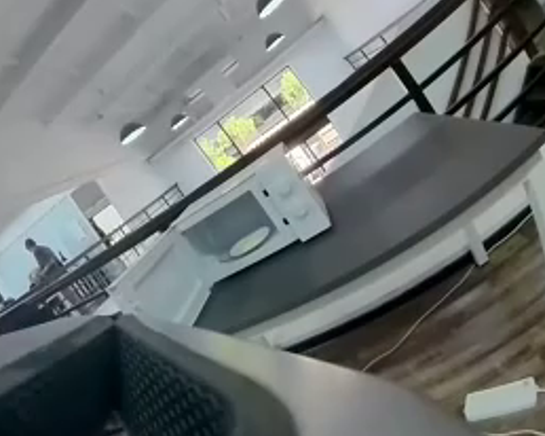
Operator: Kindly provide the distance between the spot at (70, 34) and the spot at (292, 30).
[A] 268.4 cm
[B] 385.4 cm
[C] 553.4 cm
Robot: [C] 553.4 cm
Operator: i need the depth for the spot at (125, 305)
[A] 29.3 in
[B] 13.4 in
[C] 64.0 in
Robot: [A] 29.3 in
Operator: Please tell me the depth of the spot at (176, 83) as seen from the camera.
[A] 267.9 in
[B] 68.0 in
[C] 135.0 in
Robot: [A] 267.9 in
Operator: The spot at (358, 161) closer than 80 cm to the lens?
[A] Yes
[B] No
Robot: [B] No
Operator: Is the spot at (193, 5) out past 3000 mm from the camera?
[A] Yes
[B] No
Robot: [A] Yes
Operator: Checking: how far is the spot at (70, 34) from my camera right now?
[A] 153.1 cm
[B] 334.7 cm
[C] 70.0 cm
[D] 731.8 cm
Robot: [B] 334.7 cm
